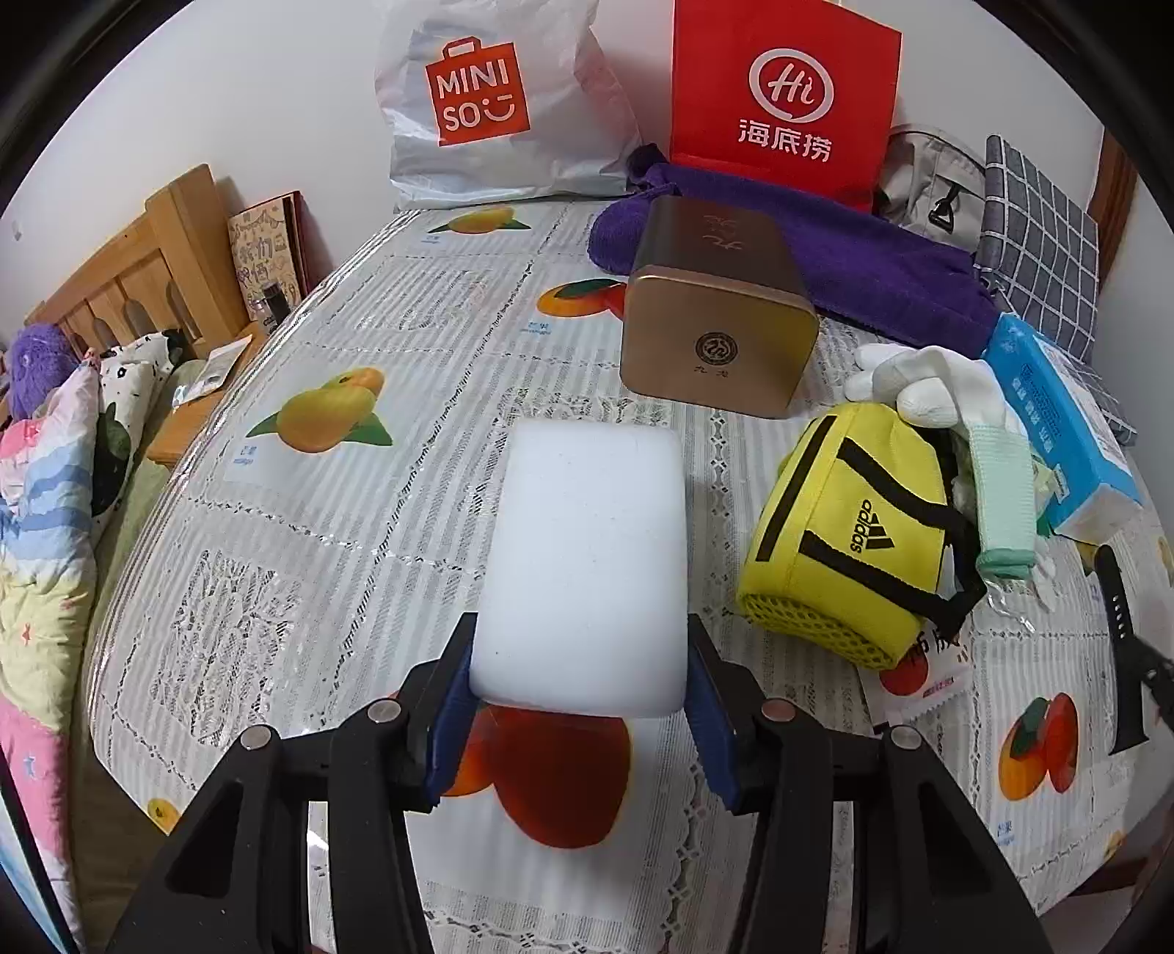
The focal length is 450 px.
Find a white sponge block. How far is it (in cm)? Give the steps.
Position in the image: (585, 597)
Edge pixels: (487, 560), (686, 576)
Size in pixels = √((686 − 487)² + (576 − 560)²) = 200 px
Actual size ≈ 4.8 cm
Distance from the camera = focal length × actual size / size in pixels = 450 × 4.8 / 200 = 10.8 cm
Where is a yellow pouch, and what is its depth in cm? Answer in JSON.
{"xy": [841, 568], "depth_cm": 12.7}
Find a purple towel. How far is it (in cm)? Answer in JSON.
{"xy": [915, 279], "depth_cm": 30.5}
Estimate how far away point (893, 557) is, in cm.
13.2
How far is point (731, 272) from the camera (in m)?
0.16
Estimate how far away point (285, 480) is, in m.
0.18
